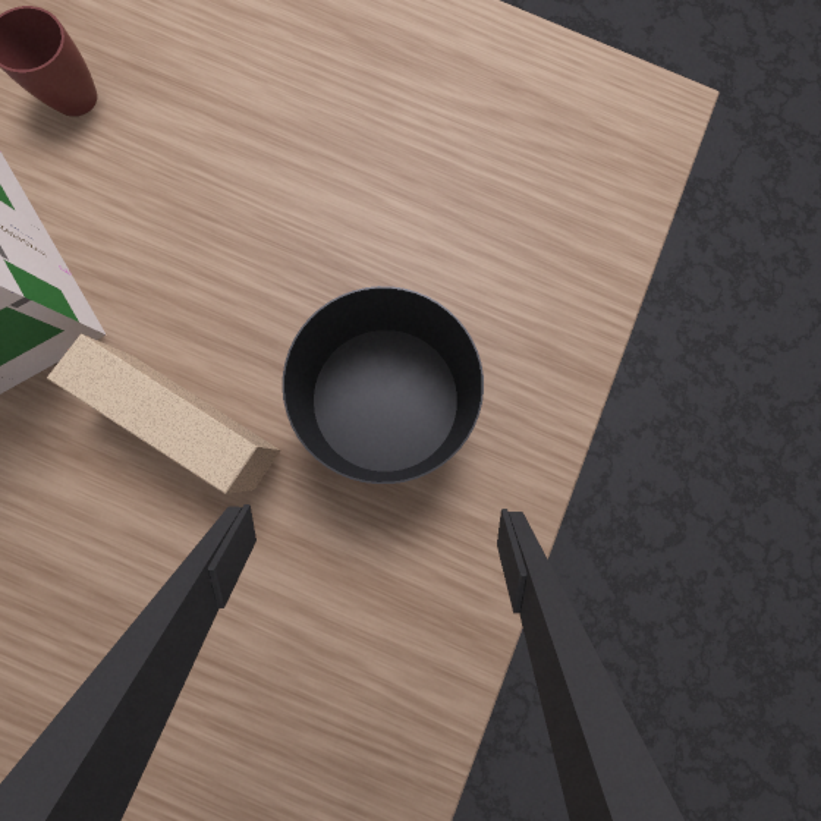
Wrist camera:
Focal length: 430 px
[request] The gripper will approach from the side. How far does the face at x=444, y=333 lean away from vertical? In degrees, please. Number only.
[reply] 5
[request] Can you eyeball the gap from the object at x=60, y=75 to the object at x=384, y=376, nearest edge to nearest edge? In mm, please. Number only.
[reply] 263
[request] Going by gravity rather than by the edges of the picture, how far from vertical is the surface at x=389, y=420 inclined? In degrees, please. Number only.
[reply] 90
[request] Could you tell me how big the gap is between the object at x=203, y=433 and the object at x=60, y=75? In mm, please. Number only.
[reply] 193
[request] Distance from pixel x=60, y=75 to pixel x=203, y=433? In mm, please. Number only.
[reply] 280
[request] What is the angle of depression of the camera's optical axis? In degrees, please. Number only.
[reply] 82
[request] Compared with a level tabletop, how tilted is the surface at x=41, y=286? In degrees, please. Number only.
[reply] 90
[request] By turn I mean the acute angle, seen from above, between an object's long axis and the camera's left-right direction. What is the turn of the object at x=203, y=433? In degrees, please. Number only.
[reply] 32
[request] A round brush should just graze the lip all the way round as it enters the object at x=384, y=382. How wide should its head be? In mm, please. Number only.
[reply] 113
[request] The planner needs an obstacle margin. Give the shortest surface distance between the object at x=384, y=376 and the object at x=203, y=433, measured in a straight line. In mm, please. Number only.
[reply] 27
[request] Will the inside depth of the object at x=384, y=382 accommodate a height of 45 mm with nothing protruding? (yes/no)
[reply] yes
